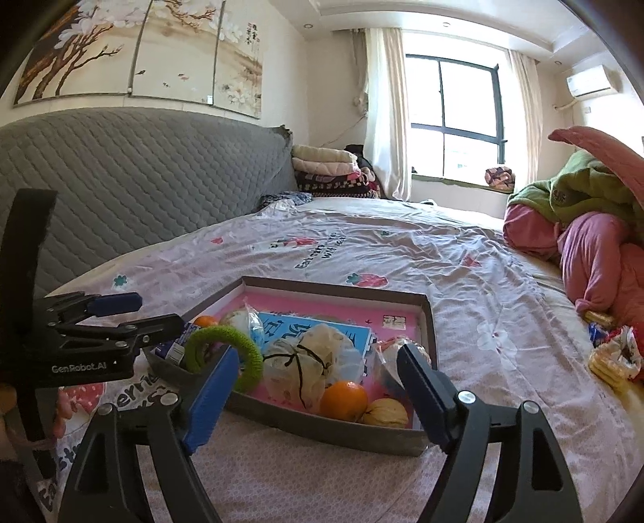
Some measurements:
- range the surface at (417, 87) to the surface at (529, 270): 340cm
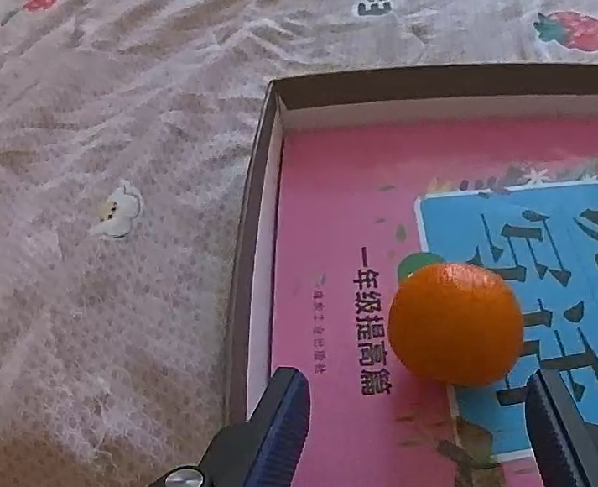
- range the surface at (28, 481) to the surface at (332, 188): 17cm
